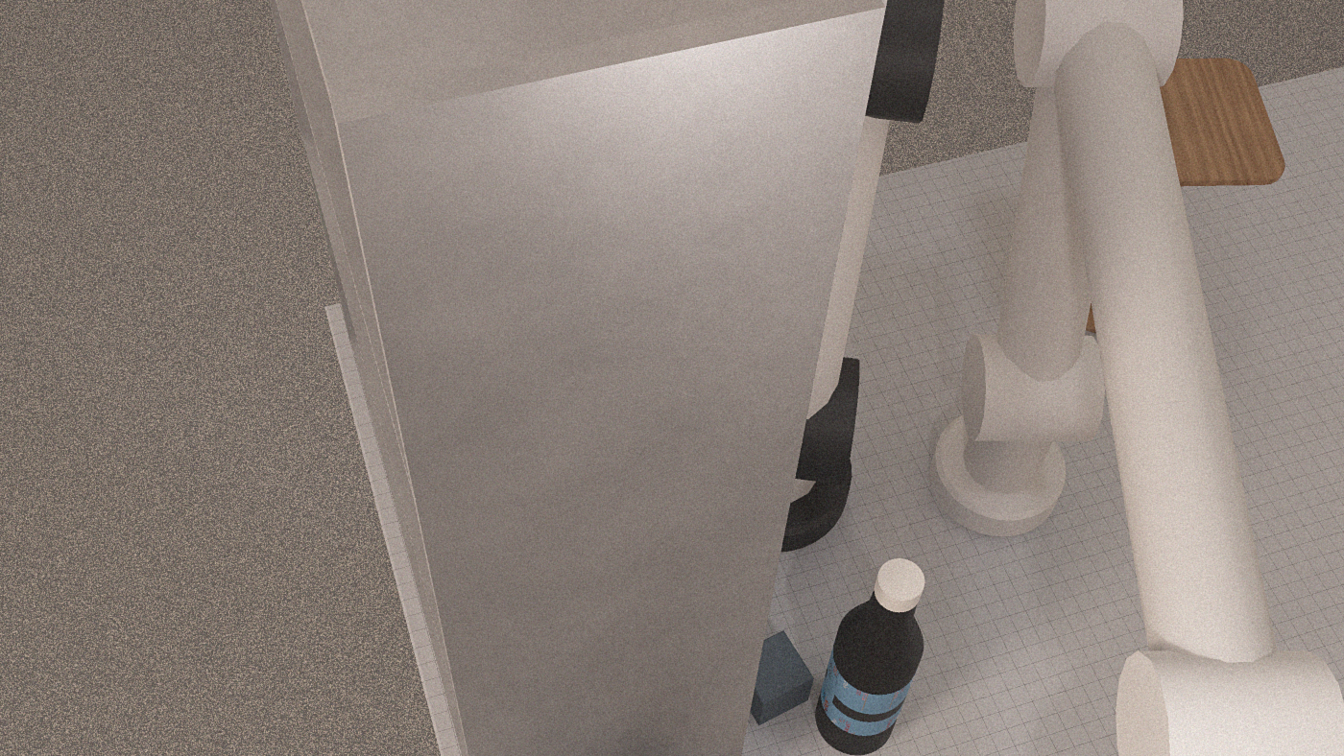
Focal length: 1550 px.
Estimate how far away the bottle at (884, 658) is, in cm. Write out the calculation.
Real size ~ 5.8 cm
Endpoints: (833, 644), (916, 668)
Size in pixels = sqrt((916 - 833)**2 + (668 - 644)**2) = 86 px
Distance = focal length * real size / size in pixels = 1550 * 5.8 / 86 = 104.5 cm
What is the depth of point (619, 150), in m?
0.521
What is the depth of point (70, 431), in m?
2.392
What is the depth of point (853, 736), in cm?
113.6
